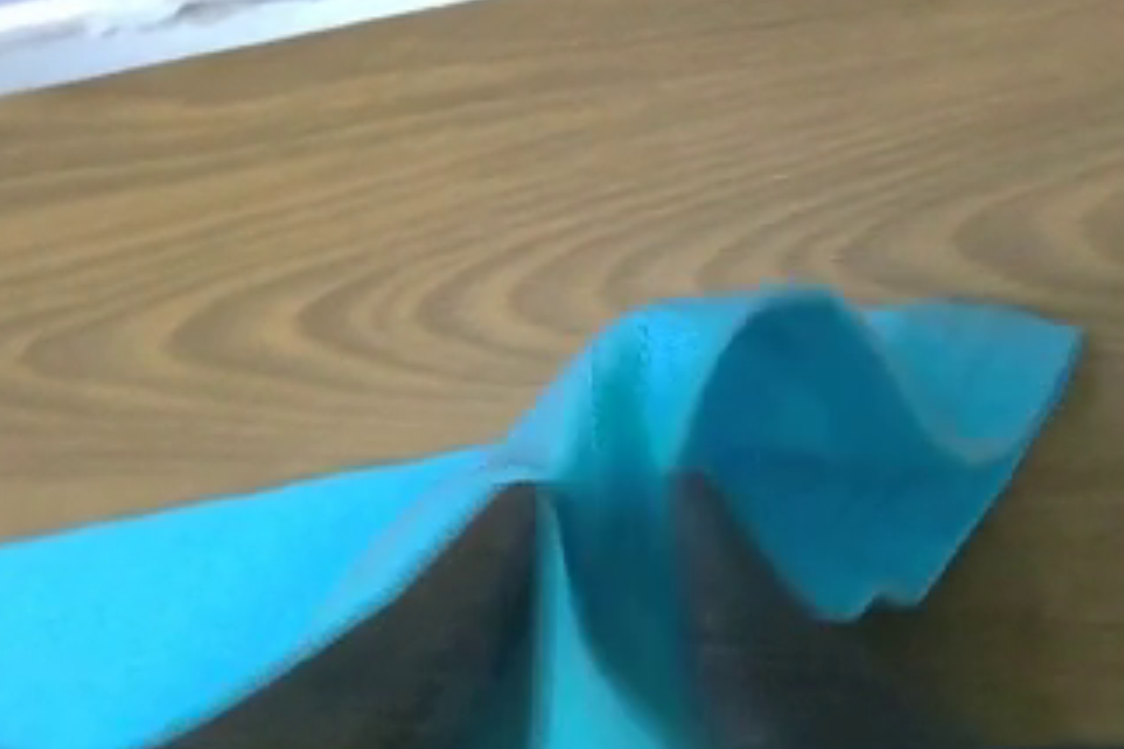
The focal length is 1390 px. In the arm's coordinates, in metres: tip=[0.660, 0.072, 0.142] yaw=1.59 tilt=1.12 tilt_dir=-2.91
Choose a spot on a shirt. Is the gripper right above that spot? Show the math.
Shirt: at (807, 414)
Going straight down, the gripper lands at: (606, 514)
Gap right in the picture ≈ 0.011 m
Gap up in the picture ≈ 0.015 m
Picture right, in the arm's axes = (cos(yaw), sin(yaw)) = (cos(1.59), sin(1.59)) = (-0.019, 1.000)
Picture up, in the arm's axes = (-sin(yaw), cos(yaw)) = (-1.000, -0.019)
Move = gap right × picture right + gap up × picture up = 0.011 × (-0.019, 1.000) + 0.015 × (-1.000, -0.019) = (-0.015, 0.011) m
Goal = tip + move = (0.660, 0.072) + (-0.015, 0.011) = (0.645, 0.083) m
Length of the move = √((-0.015)² + 0.011²) = 0.019 m
Lined up (within 0.02 m)? 0.019 < 0.02, so yes
